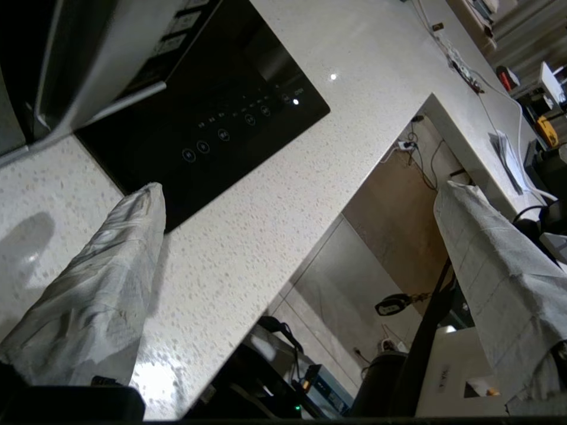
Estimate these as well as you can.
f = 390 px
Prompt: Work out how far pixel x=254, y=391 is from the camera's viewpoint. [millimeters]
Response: 926 millimeters from the camera.

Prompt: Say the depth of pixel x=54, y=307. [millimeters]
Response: The camera is 77 millimeters from pixel x=54, y=307.

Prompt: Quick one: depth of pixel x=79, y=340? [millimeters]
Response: It's roughly 72 millimeters from the lens.

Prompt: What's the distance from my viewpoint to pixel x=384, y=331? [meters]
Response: It's roughly 1.495 meters from the lens.

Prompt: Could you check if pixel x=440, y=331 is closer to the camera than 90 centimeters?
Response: Yes.

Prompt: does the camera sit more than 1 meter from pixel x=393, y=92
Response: No.

